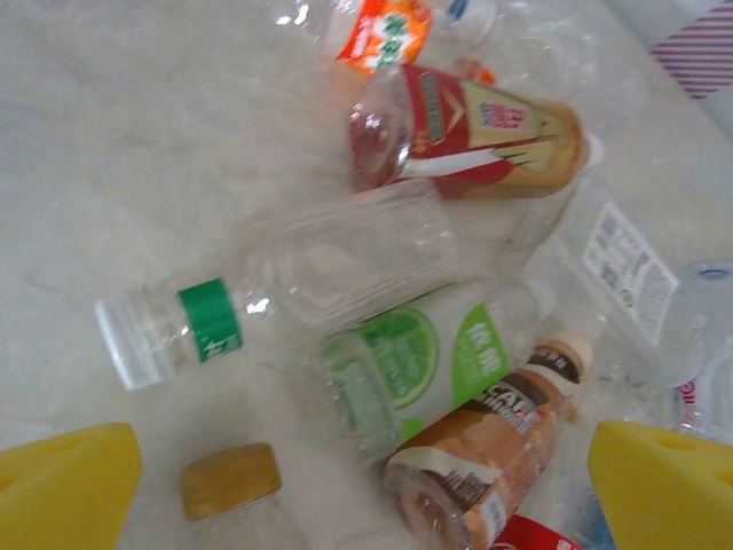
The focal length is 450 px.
Question: If something struck the brown coffee bottle @ (493, 448) on its left as seen in the photo, would the brown coffee bottle @ (493, 448) move toward the middle or the edge of the frame?
Answer: the edge

Question: Suppose something hits the green label @ (401, 367) on the side opposite the yellow-brown cap @ (230, 482). Does the green label @ (401, 367) move left or right in the image?
Answer: left

Question: On a slide of this picture viewed from its printed side, which way from the green label @ (401, 367) is the yellow-brown cap @ (230, 482), right or left?
Answer: left

Question: From the camera's view, is it false that the brown coffee bottle @ (493, 448) is to the right of the gripper?
Answer: no

